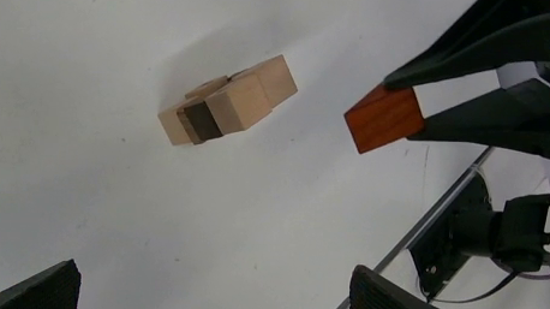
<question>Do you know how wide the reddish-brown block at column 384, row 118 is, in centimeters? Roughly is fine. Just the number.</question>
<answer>4</answer>
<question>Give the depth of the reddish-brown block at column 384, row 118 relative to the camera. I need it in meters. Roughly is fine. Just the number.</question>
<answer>0.28</answer>
